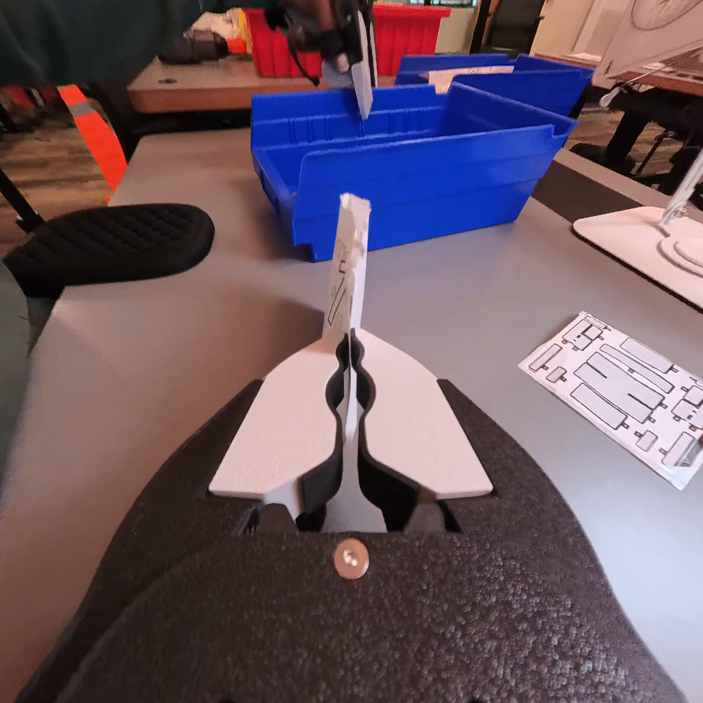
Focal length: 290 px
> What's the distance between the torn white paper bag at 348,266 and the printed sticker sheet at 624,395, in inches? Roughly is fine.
9
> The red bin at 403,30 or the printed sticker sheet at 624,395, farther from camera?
red bin
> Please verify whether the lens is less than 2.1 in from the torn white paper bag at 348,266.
No.
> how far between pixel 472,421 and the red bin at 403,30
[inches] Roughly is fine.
34
